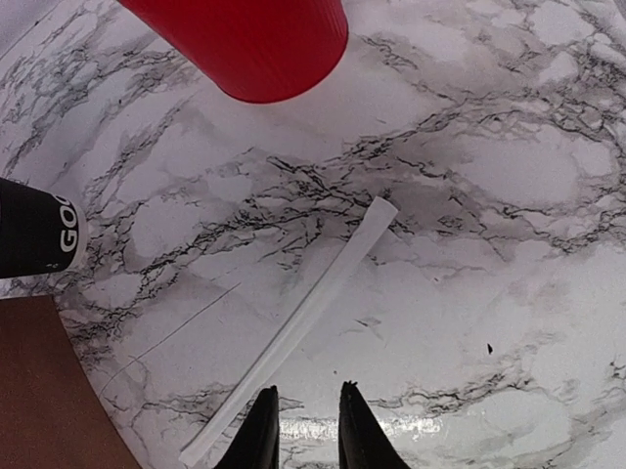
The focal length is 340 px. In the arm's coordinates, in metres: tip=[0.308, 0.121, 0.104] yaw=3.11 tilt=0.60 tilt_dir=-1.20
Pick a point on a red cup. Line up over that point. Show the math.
Red cup: pixel (266, 51)
Going straight down, the gripper lands at: (350, 336)
Error right in the image: about -0.032 m
Error up in the image: about 0.152 m
Image right, in the arm's axes = (cos(yaw), sin(yaw)) = (cos(3.11), sin(3.11)) = (-1.000, 0.032)
Image up, in the arm's axes = (-sin(yaw), cos(yaw)) = (-0.032, -1.000)
Move = error right * image right + error up * image up = -0.032 * (-1.000, 0.032) + 0.152 * (-0.032, -1.000) = (0.027, -0.153) m
Target = tip + move = (0.308, 0.121) + (0.027, -0.153) = (0.335, -0.032) m
Length of the move = sqrt(0.027^2 + (-0.153)^2) = 0.155 m
Lined up before the move (within 0.02 m)? 0.155 >= 0.02, so no
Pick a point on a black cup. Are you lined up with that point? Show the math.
Black cup: pixel (42, 225)
Going straight down, the gripper lands at: (350, 336)
Error right in the image: about -0.214 m
Error up in the image: about 0.068 m
Image right, in the arm's axes = (cos(yaw), sin(yaw)) = (cos(3.11), sin(3.11)) = (-1.000, 0.032)
Image up, in the arm's axes = (-sin(yaw), cos(yaw)) = (-0.032, -1.000)
Move = error right * image right + error up * image up = -0.214 * (-1.000, 0.032) + 0.068 * (-0.032, -1.000) = (0.212, -0.075) m
Target = tip + move = (0.308, 0.121) + (0.212, -0.075) = (0.520, 0.046) m
Length of the move = sqrt(0.212^2 + (-0.075)^2) = 0.225 m
Lined up (within 0.02 m)? 0.225 >= 0.02, so no
